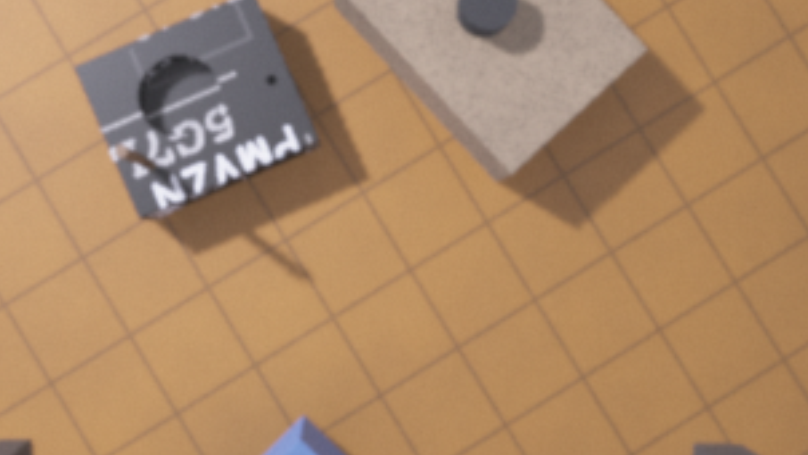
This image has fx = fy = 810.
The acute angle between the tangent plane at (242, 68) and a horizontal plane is 0 degrees.
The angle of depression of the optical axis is 85 degrees.
